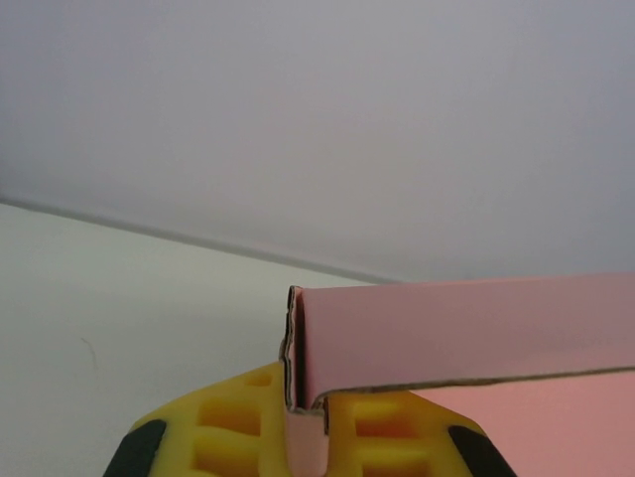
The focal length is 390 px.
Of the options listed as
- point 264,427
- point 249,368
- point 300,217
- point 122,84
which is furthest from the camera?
point 300,217

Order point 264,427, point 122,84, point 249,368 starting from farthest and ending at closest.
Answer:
1. point 122,84
2. point 249,368
3. point 264,427

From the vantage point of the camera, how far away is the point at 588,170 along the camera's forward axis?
0.539 m

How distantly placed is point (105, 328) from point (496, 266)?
56.2 cm

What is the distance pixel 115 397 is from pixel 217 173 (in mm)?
306

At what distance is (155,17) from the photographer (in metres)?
0.436

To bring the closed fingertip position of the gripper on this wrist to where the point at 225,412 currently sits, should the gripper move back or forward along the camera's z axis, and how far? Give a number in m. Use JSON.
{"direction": "back", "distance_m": 0.022}

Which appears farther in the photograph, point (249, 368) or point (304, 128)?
point (304, 128)

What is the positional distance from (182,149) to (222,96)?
93 mm

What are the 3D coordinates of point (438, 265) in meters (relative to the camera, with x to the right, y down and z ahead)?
(0.200, 0.044, 0.626)

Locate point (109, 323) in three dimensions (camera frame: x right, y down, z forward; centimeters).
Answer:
(-21.6, 8.9, 40.7)

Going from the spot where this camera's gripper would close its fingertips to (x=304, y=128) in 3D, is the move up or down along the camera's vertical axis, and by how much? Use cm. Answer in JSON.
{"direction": "up", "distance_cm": 17.7}

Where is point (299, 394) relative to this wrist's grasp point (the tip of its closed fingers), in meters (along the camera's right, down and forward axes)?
(-0.005, -0.004, -0.017)

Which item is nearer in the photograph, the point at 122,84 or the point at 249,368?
the point at 249,368

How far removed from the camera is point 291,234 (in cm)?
59.3

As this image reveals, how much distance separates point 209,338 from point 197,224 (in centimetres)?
21.1

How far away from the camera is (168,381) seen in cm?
37.0

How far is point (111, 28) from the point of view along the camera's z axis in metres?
0.442

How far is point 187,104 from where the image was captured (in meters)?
0.489

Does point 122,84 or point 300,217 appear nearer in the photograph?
point 122,84

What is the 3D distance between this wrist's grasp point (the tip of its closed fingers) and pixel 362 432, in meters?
0.024

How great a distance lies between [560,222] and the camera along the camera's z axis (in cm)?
58.3

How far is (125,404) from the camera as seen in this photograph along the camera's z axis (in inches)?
13.37

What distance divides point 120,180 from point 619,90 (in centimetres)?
66.6

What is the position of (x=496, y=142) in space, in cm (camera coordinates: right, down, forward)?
(24.5, -12.8, 51.8)

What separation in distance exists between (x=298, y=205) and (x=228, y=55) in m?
0.215

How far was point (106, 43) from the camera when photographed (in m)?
0.450
